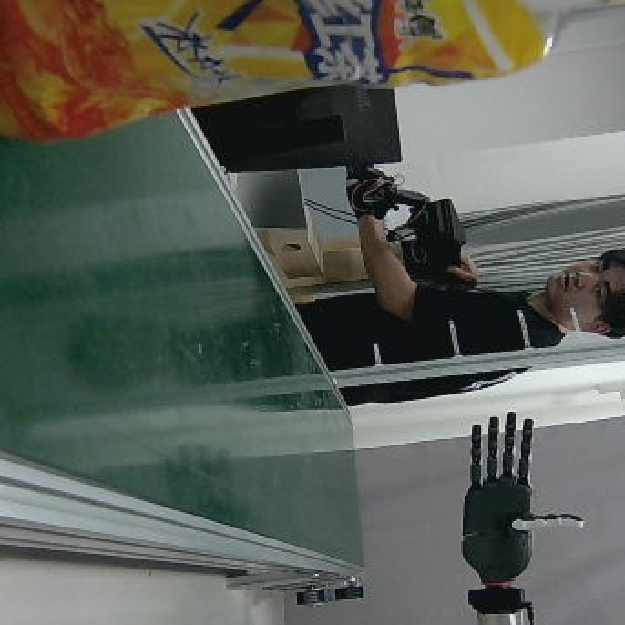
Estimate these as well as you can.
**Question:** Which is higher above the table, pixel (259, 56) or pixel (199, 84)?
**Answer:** Pixel (259, 56).

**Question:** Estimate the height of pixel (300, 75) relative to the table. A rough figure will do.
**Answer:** 0.10 meters.

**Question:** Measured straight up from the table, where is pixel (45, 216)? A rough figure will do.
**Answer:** 0.00 meters.

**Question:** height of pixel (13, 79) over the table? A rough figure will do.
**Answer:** 0.02 meters.

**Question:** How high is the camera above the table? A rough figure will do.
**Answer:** 0.13 meters.

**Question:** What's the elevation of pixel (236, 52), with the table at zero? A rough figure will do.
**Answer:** 0.08 meters.

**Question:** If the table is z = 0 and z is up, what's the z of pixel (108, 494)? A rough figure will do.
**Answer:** 0.00 meters.

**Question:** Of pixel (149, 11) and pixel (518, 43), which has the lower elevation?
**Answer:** Pixel (149, 11).

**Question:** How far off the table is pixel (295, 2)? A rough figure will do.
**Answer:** 0.11 meters.

